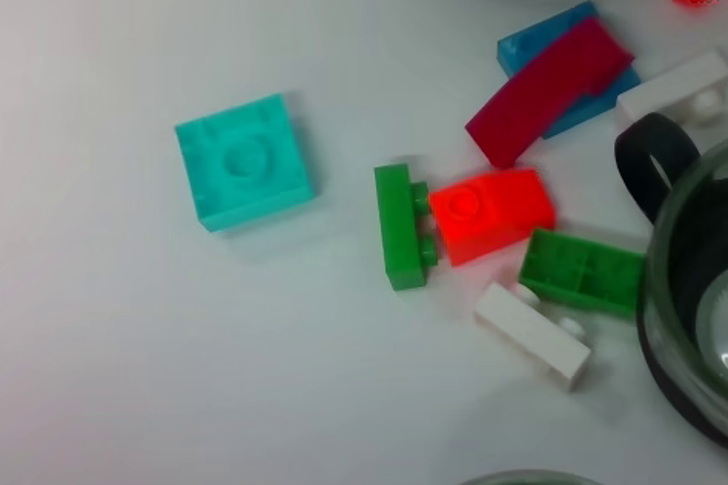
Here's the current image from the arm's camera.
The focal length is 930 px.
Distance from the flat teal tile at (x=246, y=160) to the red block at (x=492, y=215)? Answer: From the red block at (x=492, y=215) to the flat teal tile it is 2.8 inches.
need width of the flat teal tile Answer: The flat teal tile is roughly 1.3 inches across.
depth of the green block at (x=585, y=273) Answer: Looking through the camera, the green block at (x=585, y=273) is about 9.6 inches away.
